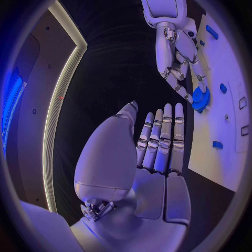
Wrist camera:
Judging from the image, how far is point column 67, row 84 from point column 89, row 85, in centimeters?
About 56.2 cm
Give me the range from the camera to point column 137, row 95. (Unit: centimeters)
About 66.8 cm
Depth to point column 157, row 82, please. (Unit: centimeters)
About 65.4 cm
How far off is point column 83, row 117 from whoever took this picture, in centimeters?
About 76.4 cm
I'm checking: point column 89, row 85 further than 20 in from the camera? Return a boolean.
True
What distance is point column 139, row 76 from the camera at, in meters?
About 0.701 m
